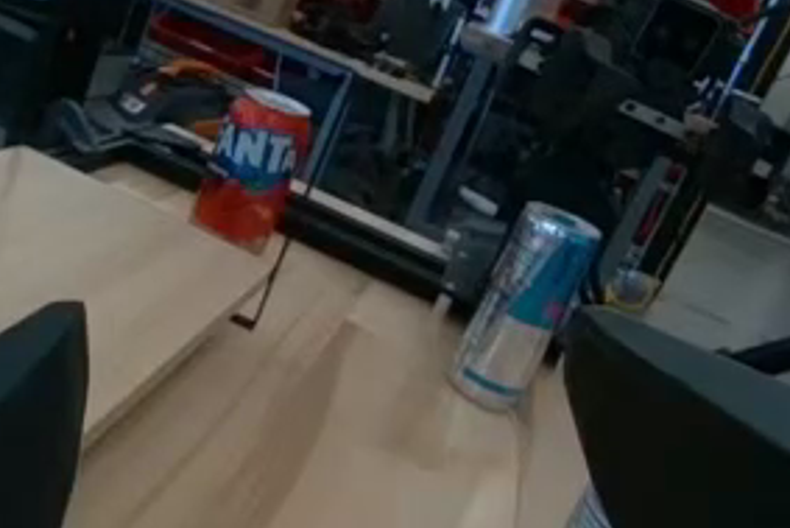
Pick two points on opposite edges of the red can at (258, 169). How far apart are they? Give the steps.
Physical size ≈ 6.1 cm
Opposite edges: (213, 152), (288, 181)
Size in pixels = √((288 - 213)² + (181 - 152)²) = 80 px
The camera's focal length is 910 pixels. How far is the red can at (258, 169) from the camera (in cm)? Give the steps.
Depth = focal length · physical size / size in pixels = 910 · 6.1 / 80 = 69.4 cm
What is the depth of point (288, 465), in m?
0.457
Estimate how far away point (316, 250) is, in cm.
78.7
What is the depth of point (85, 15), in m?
3.273
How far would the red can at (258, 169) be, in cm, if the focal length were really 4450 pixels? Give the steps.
Depth = focal length · physical size / size in pixels = 4450 · 6.1 / 80 = 339.3 cm
